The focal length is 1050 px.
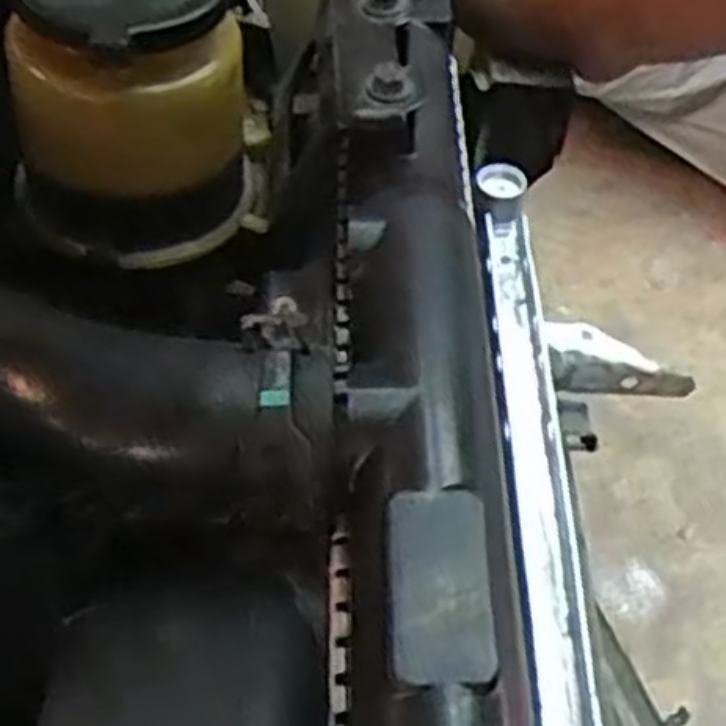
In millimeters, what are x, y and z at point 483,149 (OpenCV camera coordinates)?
(54, -96, 467)

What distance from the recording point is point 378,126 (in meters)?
0.34

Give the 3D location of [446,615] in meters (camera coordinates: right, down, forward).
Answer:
(0.019, 0.057, 0.237)

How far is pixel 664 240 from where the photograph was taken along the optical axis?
62.21 inches

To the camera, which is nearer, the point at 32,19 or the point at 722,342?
the point at 32,19

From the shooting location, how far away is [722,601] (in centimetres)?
120.0

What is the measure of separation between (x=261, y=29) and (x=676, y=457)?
821 millimetres

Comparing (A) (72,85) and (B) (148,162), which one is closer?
(A) (72,85)

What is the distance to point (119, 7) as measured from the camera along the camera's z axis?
1.049 feet

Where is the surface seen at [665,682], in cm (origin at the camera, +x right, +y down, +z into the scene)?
(32.8, 34.7, 113.6)

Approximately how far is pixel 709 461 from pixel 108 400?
1153 mm

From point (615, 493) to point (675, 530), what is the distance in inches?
3.25

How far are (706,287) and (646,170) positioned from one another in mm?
247

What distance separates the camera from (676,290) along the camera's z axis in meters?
1.55

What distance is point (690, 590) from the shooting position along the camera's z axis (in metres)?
1.21

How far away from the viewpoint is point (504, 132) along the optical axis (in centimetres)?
46.3

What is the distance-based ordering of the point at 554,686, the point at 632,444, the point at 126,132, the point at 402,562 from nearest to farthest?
the point at 402,562 → the point at 554,686 → the point at 126,132 → the point at 632,444

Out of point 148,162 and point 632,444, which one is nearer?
point 148,162

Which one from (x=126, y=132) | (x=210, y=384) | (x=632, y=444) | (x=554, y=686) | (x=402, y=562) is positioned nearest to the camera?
(x=402, y=562)

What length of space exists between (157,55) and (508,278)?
0.512 feet

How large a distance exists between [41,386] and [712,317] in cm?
131.5

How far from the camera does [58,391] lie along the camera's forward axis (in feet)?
0.93

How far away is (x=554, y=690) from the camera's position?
0.30 metres
